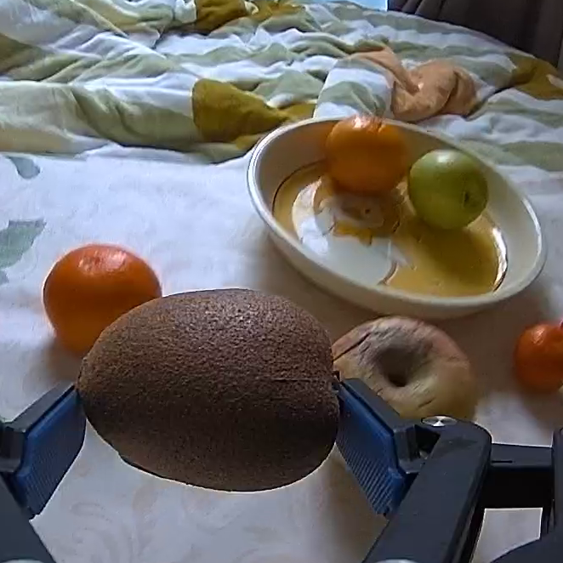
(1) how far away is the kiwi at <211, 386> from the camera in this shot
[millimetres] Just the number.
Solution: 122
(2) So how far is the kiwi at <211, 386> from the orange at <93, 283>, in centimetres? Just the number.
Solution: 18.0
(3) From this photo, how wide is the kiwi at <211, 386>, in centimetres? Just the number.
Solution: 5.4
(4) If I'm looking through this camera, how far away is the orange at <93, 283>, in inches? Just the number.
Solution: 11.5
